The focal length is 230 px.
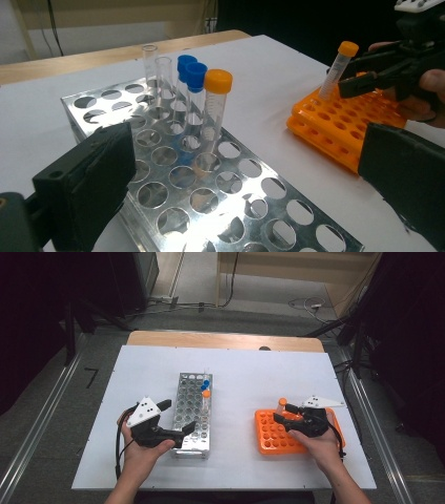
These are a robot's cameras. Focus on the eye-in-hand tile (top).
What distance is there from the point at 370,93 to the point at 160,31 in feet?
7.477

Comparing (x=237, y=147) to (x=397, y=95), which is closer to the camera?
(x=237, y=147)

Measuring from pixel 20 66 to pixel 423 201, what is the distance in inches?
20.88

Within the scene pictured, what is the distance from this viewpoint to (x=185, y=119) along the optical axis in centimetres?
20.6

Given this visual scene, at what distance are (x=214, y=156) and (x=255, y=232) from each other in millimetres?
65

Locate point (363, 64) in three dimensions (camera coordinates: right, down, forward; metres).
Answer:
(0.207, -0.090, 0.331)

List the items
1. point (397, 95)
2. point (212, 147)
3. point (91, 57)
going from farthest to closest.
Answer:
point (91, 57), point (397, 95), point (212, 147)

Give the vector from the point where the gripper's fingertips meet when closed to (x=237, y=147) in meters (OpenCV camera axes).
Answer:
(0.003, 0.016, 0.082)

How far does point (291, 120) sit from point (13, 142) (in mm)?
334

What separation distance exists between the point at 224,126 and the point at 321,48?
1046 mm

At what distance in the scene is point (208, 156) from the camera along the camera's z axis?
0.180 metres

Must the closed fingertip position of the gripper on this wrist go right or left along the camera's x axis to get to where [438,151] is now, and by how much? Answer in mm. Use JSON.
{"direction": "right", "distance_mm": 50}

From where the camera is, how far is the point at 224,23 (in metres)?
1.470

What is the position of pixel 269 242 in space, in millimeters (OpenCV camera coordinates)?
(29, 70, 136)

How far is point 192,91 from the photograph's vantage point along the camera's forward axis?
0.182 meters

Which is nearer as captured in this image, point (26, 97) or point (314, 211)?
point (314, 211)

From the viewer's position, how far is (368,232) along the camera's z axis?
0.771ft

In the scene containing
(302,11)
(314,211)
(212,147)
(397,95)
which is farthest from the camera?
(302,11)

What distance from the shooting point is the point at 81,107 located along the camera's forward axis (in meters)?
0.198

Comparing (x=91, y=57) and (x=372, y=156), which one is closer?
(x=372, y=156)

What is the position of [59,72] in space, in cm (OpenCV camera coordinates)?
(-28.3, -9.4, 39.3)

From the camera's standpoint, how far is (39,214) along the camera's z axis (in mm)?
53

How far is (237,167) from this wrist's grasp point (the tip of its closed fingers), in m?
0.072

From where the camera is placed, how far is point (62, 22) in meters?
1.262

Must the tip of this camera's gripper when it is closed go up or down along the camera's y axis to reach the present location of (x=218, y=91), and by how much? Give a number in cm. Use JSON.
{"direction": "up", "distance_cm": 2.7}

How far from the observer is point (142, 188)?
0.148 metres
